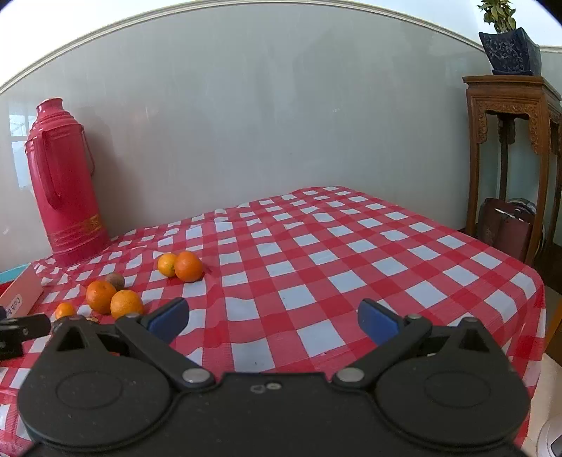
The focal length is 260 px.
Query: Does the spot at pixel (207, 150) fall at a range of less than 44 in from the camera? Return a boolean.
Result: true
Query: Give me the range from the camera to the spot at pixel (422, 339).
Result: 7.2 cm
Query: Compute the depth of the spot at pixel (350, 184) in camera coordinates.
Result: 67.6 cm
